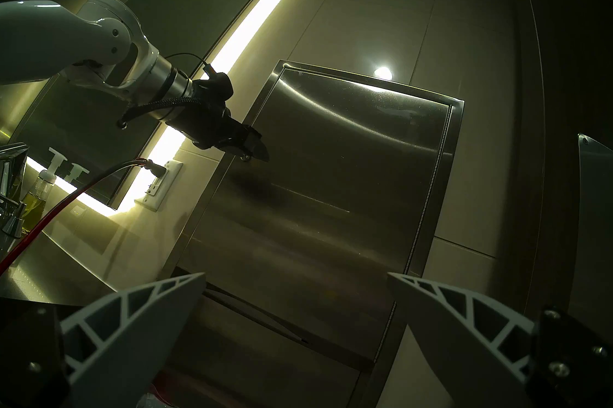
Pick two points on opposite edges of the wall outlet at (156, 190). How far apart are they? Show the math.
True size ≈ 12.6 cm
Edge pixels: (144, 206), (181, 162)
Size in pixels = sqrt((181 - 144)^2 + (206 - 162)^2) = 57 px
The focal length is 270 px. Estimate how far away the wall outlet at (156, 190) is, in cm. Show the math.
Depth = focal length * true size / size in pixels = 270 * 12.6 / 57 = 59.7 cm
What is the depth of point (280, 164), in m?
0.533
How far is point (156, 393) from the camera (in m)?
0.482
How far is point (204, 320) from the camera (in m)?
0.462
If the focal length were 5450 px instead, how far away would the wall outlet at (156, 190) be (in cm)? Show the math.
Depth = focal length * true size / size in pixels = 5450 * 12.6 / 57 = 1204.7 cm
